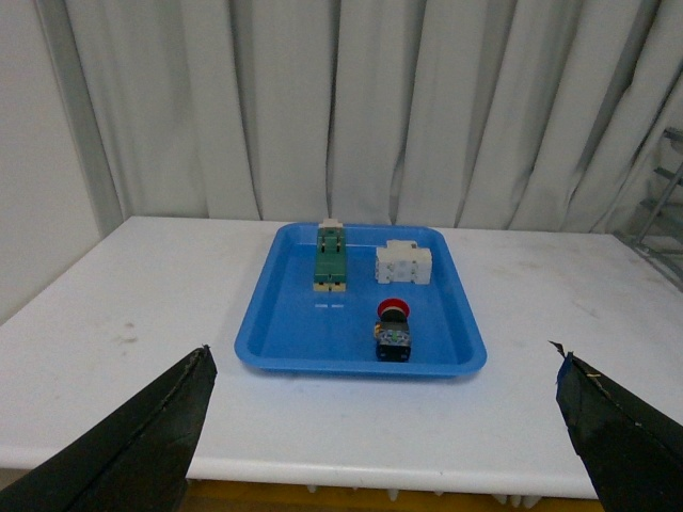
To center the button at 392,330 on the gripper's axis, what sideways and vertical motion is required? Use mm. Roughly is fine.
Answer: Right by 47mm and down by 226mm.
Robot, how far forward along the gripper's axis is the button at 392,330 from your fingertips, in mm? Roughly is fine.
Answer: Approx. 287mm.
